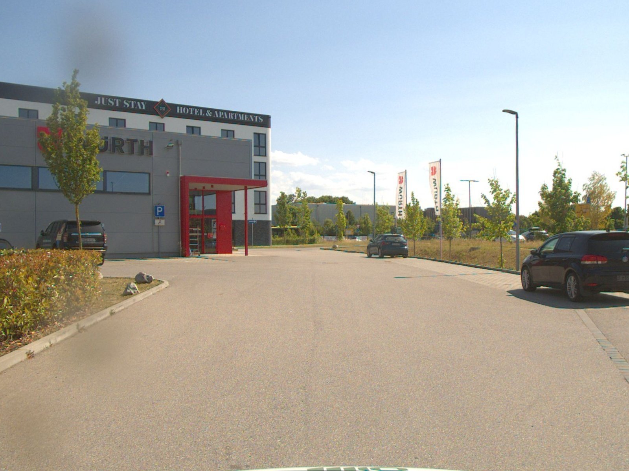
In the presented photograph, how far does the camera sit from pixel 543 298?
560 inches

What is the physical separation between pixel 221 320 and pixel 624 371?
21.1ft

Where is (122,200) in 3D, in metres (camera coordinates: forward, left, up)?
(34.19, 10.31, 1.77)

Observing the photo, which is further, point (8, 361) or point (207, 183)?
point (207, 183)

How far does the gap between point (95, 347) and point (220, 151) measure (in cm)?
2988

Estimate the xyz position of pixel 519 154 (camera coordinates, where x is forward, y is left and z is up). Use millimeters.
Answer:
(24290, -7865, 2994)

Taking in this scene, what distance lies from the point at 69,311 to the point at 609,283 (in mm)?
10517

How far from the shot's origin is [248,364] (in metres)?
7.27

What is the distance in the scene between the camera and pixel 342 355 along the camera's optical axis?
7.87 meters

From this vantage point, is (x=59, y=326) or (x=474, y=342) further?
(x=59, y=326)

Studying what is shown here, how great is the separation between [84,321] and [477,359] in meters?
6.19

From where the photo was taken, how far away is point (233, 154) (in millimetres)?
38062

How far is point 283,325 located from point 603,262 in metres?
7.31

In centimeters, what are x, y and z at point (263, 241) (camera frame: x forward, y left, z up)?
(7342, 587, -67)

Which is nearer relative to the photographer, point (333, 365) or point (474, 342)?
point (333, 365)

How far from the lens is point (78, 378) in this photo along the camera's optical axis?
665 cm

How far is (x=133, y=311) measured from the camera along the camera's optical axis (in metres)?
12.1

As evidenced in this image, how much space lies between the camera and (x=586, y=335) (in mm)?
9282

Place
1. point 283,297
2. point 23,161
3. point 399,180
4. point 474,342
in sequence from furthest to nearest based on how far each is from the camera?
point 399,180 → point 23,161 → point 283,297 → point 474,342

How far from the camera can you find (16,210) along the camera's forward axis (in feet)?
103

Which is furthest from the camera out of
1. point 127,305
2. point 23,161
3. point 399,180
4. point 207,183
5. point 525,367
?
point 399,180

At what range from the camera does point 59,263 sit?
9.45m

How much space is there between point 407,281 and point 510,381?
1258 centimetres
